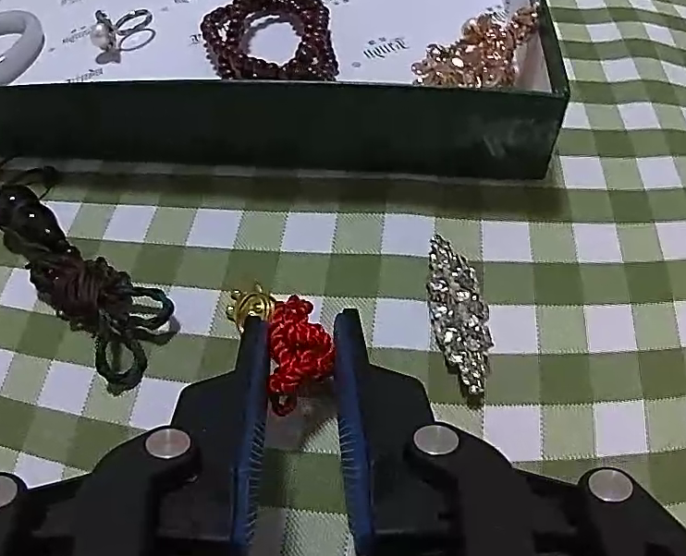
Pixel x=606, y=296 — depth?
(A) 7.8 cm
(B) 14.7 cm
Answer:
(B)
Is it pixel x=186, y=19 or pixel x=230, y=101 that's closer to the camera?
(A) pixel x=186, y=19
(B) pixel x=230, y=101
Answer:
(B)
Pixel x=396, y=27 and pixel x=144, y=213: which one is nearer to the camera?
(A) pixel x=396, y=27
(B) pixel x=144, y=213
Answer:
(B)
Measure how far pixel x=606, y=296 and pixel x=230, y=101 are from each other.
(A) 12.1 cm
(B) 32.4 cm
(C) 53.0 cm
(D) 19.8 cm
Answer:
(A)
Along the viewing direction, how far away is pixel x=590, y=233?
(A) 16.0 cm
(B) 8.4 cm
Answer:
(A)
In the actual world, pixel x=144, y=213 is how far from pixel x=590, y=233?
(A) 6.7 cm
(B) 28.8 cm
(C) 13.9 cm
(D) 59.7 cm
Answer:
(C)
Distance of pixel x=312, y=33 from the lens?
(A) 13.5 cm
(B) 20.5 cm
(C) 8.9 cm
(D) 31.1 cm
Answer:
(B)
